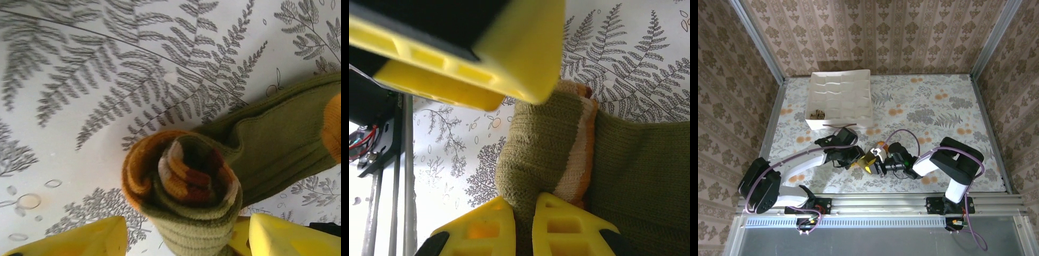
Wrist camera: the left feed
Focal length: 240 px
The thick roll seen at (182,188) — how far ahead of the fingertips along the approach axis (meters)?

0.006 meters

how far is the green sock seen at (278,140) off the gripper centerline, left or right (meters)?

right: 0.060 meters

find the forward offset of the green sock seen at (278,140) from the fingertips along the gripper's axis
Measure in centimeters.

6.9 centimeters

